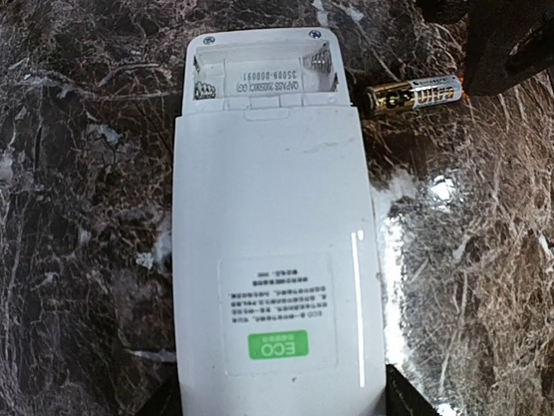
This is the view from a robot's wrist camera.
the point at column 165, row 388 distance from viewpoint: 8cm.
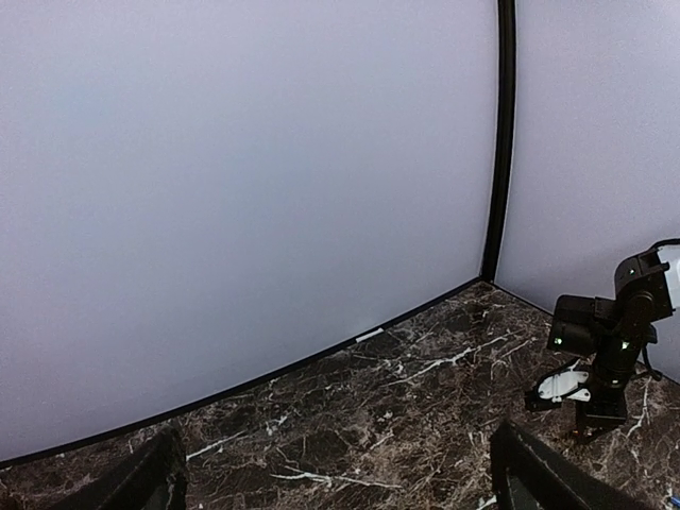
the point at column 540, row 18 distance from viewpoint: 58cm.
